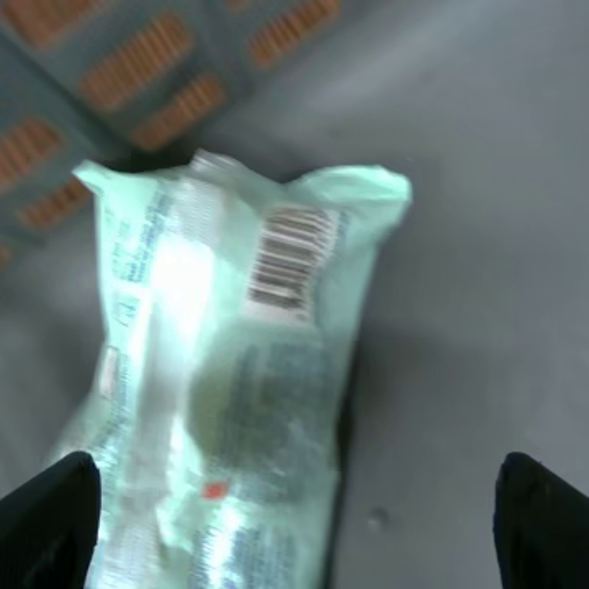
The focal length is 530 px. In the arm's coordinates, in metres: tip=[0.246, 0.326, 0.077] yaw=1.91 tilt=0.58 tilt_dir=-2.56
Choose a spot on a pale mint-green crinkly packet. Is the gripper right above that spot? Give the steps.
Pale mint-green crinkly packet: pixel (239, 252)
Going straight down, the gripper lands at: (308, 448)
Offset right in the picture: about -0.014 m
Offset up in the picture: about 0.046 m
Picture right, in the arm's axes = (cos(yaw), sin(yaw)) = (cos(1.91), sin(1.91)) = (-0.333, 0.943)
Picture up, in the arm's axes = (-sin(yaw), cos(yaw)) = (-0.943, -0.333)
Move = offset right * picture right + offset up * picture up = -0.014 * (-0.333, 0.943) + 0.046 * (-0.943, -0.333) = (-0.039, -0.029) m
Goal = tip + move = (0.246, 0.326) + (-0.039, -0.029) = (0.207, 0.297) m
Length of the move = sqrt((-0.039)^2 + (-0.029)^2) = 0.049 m
Lined up (within 0.02 m)? 0.049 >= 0.02, so no
